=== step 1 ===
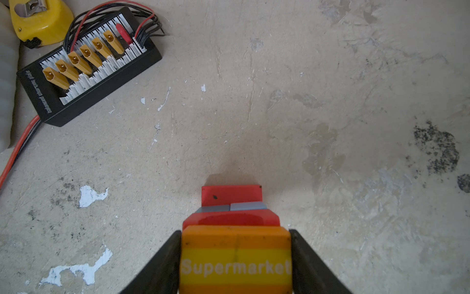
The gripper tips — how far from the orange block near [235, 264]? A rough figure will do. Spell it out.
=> fourteen millimetres
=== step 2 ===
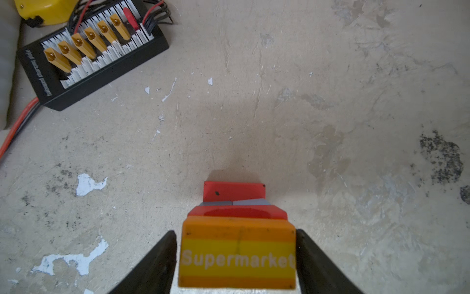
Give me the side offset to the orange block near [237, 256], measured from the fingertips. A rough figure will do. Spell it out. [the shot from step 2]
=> three millimetres to the right
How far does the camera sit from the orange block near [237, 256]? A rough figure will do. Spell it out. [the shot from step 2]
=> eighty-one millimetres
